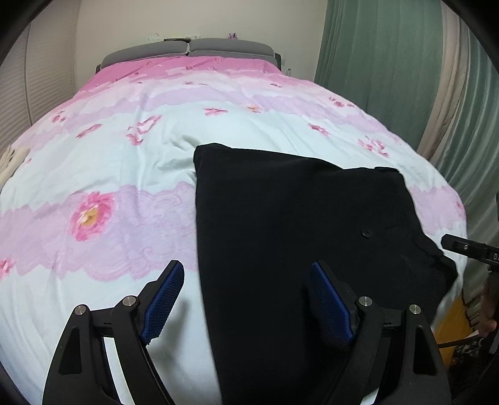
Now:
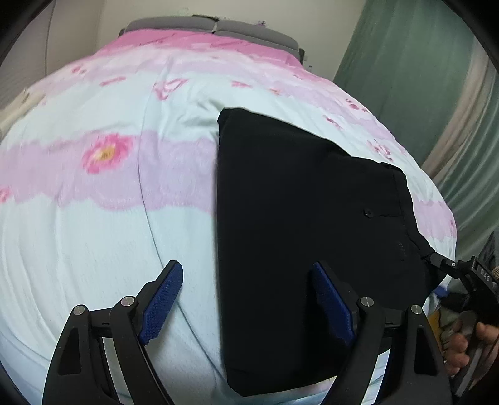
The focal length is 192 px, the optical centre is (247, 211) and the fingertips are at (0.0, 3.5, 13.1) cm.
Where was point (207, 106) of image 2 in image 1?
[182, 144]
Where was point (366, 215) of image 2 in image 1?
[364, 236]
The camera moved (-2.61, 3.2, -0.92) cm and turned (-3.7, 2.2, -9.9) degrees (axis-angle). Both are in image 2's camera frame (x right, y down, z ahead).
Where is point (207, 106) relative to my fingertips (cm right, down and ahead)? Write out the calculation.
Match in image 1: (182, 144)
Lens distortion: large, but it mostly cancels out here
Corrected for the turn = (182, 144) rotated by (3.7, -2.2, 9.9) degrees = (186, 117)
Shift in x = 186 - 207 = -21 px
Pixels from centre = 186 - 247 = -61 px
Depth = (focal length * move right - pixels from centre * move ahead) / shift = (192 * (-2.61) - (-61) * (-0.92)) / (-21) = (-501.12 - 56.12) / (-21) = -557.24 / (-21) = 26.5 cm
Right of the camera ≈ -6.2 cm
Down from the camera ≈ -16.6 cm
From the fingertips = (right, down, depth) - fingertips = (-6.2, -16.6, 26.5) - (0.0, 3.5, 13.1) = (-6.2, -20.1, 13.4) cm
Would the fingertips close on that exact spot? no
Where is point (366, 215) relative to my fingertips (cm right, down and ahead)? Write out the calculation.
Match in image 1: (364, 236)
Lens distortion: too large to triangulate
Depth ≈ 18.3 cm
Right of the camera ≈ 13.2 cm
Down from the camera ≈ 0.4 cm
From the fingertips = (right, down, depth) - fingertips = (13.2, 0.4, 18.3) - (0.0, 3.5, 13.1) = (13.2, -3.1, 5.2) cm
Would the fingertips close on that exact spot? no
